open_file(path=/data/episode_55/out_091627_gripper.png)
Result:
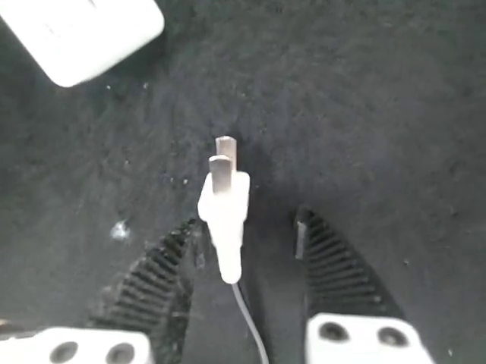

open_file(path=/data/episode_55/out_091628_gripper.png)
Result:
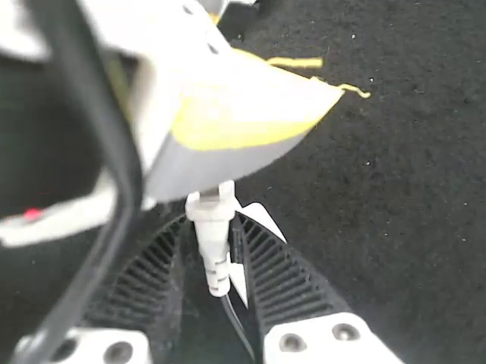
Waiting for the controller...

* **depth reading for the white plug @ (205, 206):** 10.9 cm
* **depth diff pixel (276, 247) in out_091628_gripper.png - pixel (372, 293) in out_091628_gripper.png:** -6.6 cm
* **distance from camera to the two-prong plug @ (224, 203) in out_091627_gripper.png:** 10.4 cm
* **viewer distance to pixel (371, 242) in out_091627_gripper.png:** 12.8 cm
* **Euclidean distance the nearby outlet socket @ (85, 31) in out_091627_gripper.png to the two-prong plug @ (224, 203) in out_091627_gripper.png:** 5.7 cm
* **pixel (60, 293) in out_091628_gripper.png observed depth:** 16.0 cm
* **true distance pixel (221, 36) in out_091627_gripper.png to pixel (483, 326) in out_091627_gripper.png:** 15.8 cm
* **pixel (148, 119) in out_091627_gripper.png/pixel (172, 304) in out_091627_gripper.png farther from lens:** Pixel (148, 119) in out_091627_gripper.png
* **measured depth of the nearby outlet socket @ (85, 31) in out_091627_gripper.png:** 7.7 cm
